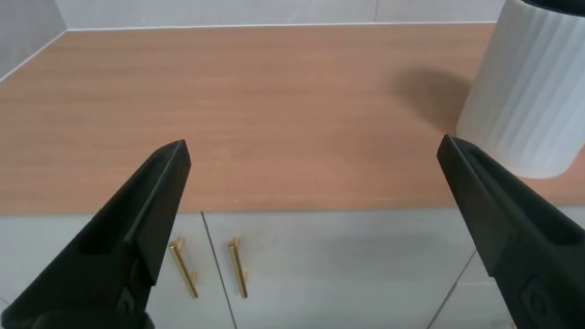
checking depth order, the point at 204,32 or the point at 265,73 nearer the camera? Answer: The point at 265,73.
Could you estimate how far the point at 389,319 is from the camera, in millimeters? Answer: 727 millimeters.
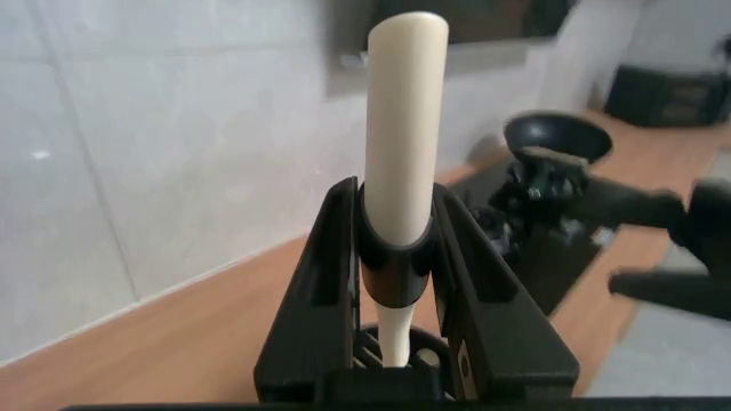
checking depth order, the point at 211,56 or the point at 479,120 nearer the camera? Answer: The point at 211,56.
Could you estimate how far the point at 25,77 is from the camera, in millimeters? Answer: 442 millimeters.
